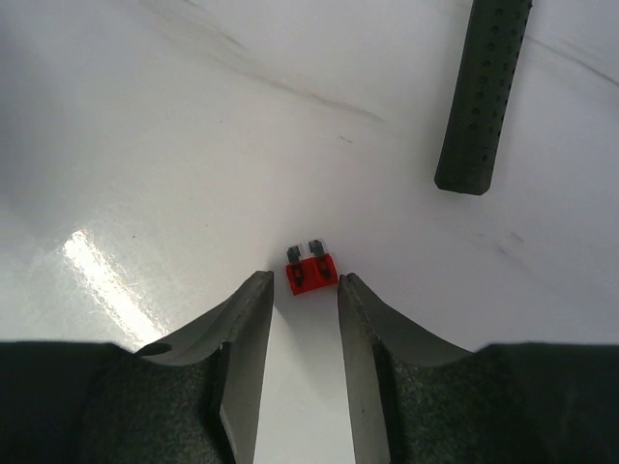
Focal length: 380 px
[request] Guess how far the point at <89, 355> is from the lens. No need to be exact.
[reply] Approx. 3 centimeters
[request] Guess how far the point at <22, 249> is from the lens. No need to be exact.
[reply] Approx. 15 centimeters
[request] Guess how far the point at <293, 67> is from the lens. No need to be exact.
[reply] Approx. 14 centimeters
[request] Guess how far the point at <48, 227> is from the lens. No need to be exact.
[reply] Approx. 15 centimeters
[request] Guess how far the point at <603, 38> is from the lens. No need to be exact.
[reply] Approx. 14 centimeters
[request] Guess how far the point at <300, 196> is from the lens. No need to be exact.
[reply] Approx. 15 centimeters
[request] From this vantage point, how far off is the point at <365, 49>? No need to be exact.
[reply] Approx. 14 centimeters
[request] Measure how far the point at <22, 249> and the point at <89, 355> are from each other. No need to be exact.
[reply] Approx. 15 centimeters
